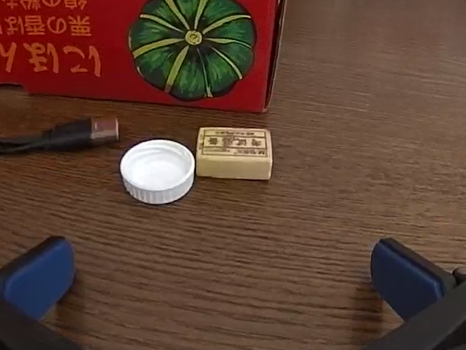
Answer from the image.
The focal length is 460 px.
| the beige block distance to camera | 19 cm |
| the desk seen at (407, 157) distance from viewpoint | 21 cm |
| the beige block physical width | 3 cm |
